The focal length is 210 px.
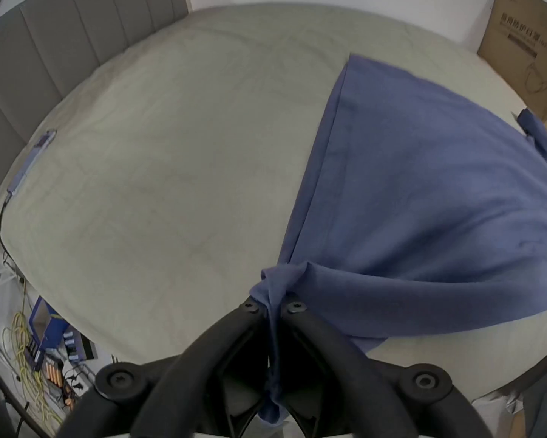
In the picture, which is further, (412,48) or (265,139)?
(412,48)

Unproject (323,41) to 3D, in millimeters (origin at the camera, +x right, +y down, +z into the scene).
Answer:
(100, -351, 319)

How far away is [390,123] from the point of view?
20.0cm

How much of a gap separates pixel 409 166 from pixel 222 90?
23.7 cm

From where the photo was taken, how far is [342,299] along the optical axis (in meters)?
0.117

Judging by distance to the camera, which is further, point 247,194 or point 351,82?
point 351,82

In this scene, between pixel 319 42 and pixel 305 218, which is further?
pixel 319 42

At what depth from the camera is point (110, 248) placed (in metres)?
0.144

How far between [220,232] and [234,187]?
39 mm

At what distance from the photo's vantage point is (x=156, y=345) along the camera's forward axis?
0.114 m

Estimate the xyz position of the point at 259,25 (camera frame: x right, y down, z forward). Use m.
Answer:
(-0.036, -0.480, 0.386)

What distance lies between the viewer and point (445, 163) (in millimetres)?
174

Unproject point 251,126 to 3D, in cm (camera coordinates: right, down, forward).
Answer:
(-2.2, -9.2, 19.9)

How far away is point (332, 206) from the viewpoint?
158 millimetres

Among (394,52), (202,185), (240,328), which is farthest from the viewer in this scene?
(394,52)

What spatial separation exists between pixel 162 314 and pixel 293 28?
579mm

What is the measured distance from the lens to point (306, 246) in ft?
0.479

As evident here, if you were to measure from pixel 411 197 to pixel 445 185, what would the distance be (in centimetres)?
5.0

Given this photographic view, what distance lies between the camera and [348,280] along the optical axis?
11.8 centimetres

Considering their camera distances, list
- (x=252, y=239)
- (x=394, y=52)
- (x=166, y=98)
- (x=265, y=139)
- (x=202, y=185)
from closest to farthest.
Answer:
(x=252, y=239) → (x=202, y=185) → (x=265, y=139) → (x=166, y=98) → (x=394, y=52)

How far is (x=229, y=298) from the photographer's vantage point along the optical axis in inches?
5.06

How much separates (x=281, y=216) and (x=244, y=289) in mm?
57

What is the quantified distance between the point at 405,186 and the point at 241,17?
0.689m
